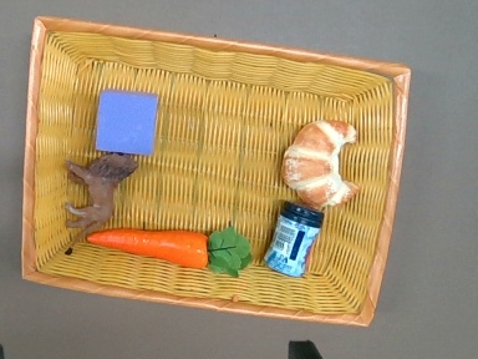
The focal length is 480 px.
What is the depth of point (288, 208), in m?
0.542
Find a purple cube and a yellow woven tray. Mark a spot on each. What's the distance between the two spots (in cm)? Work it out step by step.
Purple cube: at (126, 112), depth: about 49.7 cm
Yellow woven tray: at (237, 100), depth: about 55.4 cm
Gap in the image plane: about 12.3 cm
Depth gap = 55.4 - 49.7 = 5.7 cm
Total distance = sqrt(gap in the image plane^2 + depth gap^2) = sqrt(12.3^2 + 5.7^2) = 13.6 cm
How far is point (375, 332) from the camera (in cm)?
58.7
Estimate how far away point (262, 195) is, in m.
0.565
